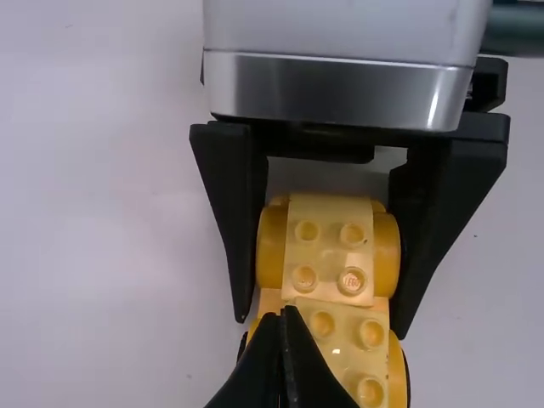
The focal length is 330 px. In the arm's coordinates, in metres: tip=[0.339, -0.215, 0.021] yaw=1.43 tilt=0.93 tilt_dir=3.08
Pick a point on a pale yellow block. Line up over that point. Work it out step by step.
Pale yellow block: at (329, 238)
Where the gripper would land: (293, 344)
Gap right in the picture: about 0.017 m
Gap up in the picture: about 0.032 m
Picture right, in the arm's axes = (cos(yaw), sin(yaw)) = (cos(1.43), sin(1.43)) = (0.140, 0.990)
Picture up, in the arm's axes = (-sin(yaw), cos(yaw)) = (-0.990, 0.140)
Move = gap right * picture right + gap up * picture up = 0.017 * (0.140, 0.990) + 0.032 * (-0.990, 0.140) = (-0.029, 0.021) m
Target = tip + move = (0.339, -0.215) + (-0.029, 0.021) = (0.310, -0.194) m
Length of the move = sqrt((-0.029)^2 + 0.021^2) = 0.036 m
Already lined up (within 0.02 m)? 0.036 >= 0.02, so no
